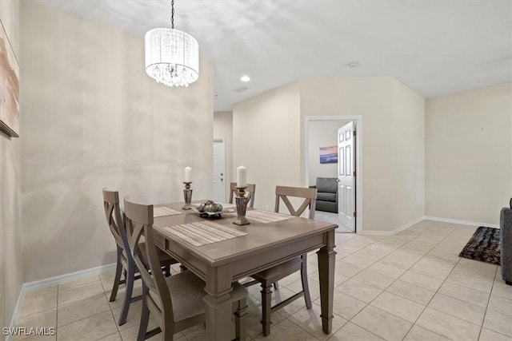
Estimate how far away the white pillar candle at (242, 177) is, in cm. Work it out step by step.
Endpoints: (241, 165), (241, 187)
Real size: about 14.1 cm
Size in the image = 187 - 165 = 22 px
Focal length: about 240 px
Distance = focal length * real size / size in the image = 240 * 14.1 / 22 = 153.8 cm
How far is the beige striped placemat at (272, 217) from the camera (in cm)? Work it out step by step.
Endpoints: (247, 211), (292, 218)
Real size: about 35.9 cm
Size in the image = sqrt((292 - 247)^2 + (218 - 211)^2) = 46 px
Distance = focal length * real size / size in the image = 240 * 35.9 / 46 = 187.3 cm
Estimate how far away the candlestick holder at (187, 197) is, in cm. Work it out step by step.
Endpoints: (187, 181), (187, 209)
Real size: about 26.9 cm
Size in the image = 209 - 181 = 28 px
Distance = focal length * real size / size in the image = 240 * 26.9 / 28 = 230.6 cm
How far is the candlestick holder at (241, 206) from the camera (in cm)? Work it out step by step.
Endpoints: (242, 187), (241, 225)
Real size: about 26.2 cm
Size in the image = sqrt((242 - 241)^2 + (225 - 187)^2) = 38 px
Distance = focal length * real size / size in the image = 240 * 26.2 / 38 = 165.5 cm
